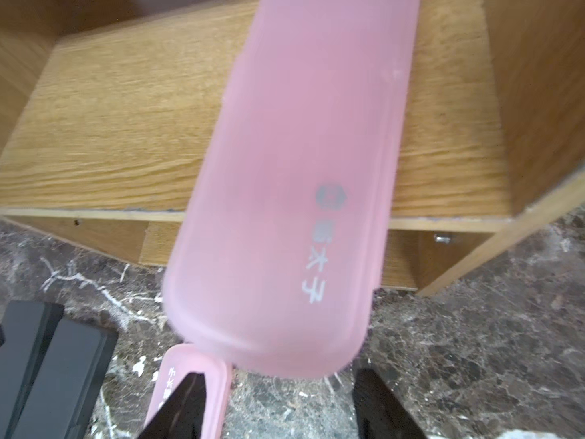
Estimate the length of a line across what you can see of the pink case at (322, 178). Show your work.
Real span: about 7.6 cm
Endpoints: (208, 147), (391, 197)
Apparent span = sqrt((391 - 208)^2 + (197 - 147)^2) = 190 px
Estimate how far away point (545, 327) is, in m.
0.217
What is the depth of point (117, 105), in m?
0.177
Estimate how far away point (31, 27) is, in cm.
20.9
